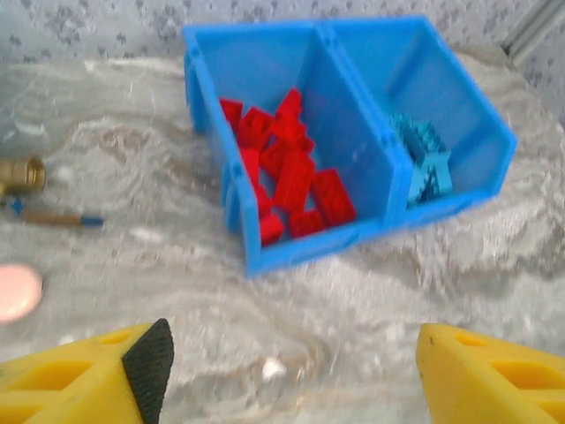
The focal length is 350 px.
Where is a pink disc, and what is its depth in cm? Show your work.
Position in the image: (18, 291)
Opposite edges: (21, 264), (21, 317)
Apparent size = 317 - 264 = 53 px
Physical size ≈ 4.4 cm
Distance = focal length · physical size / apparent size = 350 · 4.4 / 53 = 29.1 cm
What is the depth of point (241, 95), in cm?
42.6
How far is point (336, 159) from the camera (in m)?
0.398
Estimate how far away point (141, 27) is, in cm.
43.8
